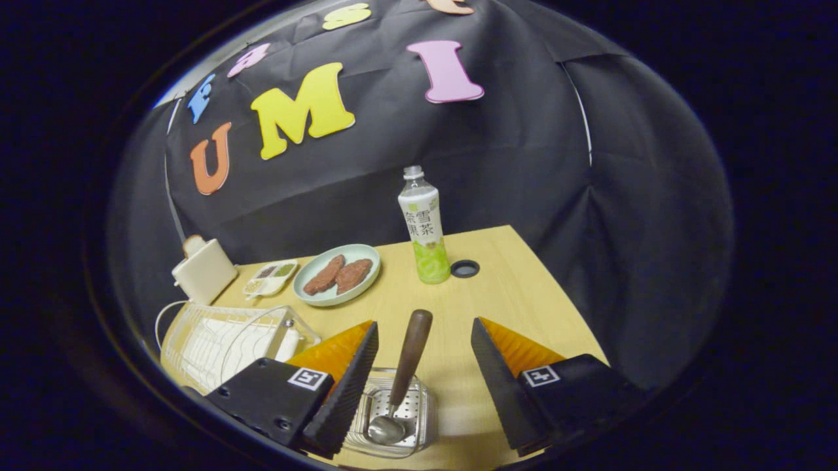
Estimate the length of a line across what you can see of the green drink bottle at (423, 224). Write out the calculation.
Physical span ≈ 5.0 cm
Opposite edges: (408, 229), (440, 220)
Apparent span = √((440 - 408)² + (229 - 220)²) = 33 px
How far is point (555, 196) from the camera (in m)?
0.571
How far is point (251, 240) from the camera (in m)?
0.614
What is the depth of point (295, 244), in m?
0.635
